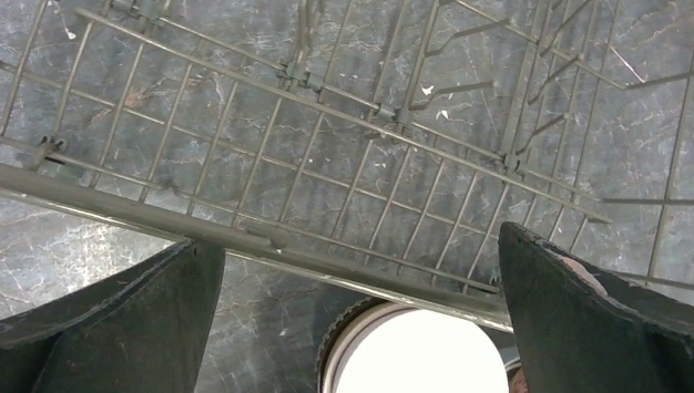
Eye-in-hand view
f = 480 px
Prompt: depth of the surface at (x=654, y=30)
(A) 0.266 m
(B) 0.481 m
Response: (B)

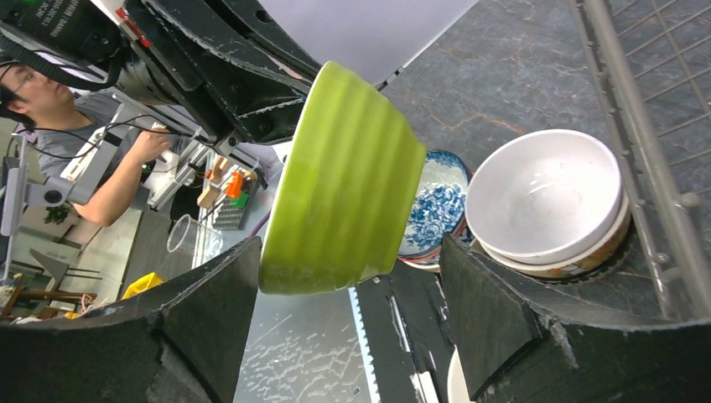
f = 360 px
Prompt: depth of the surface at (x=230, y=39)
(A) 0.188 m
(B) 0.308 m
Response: (A)

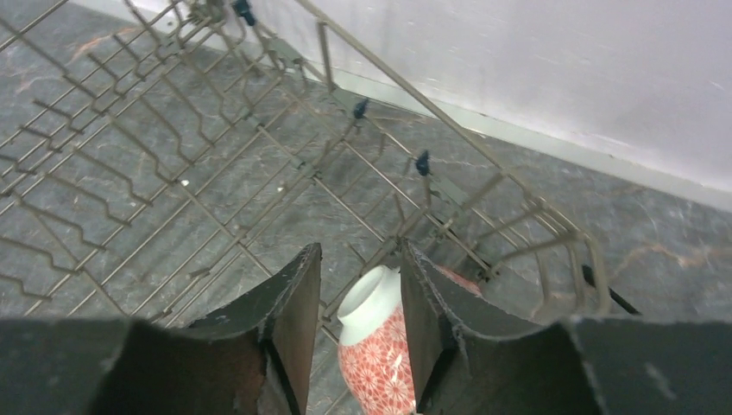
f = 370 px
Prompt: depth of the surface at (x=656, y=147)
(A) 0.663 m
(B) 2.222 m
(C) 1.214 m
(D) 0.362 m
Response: (D)

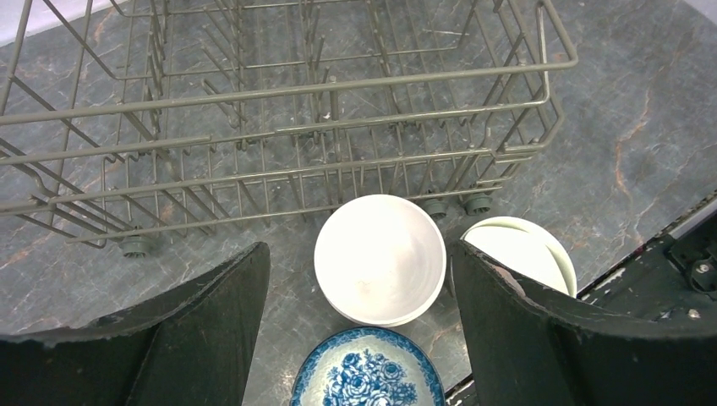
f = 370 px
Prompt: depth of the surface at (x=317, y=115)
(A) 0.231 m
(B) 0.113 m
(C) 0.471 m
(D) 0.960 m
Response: (C)

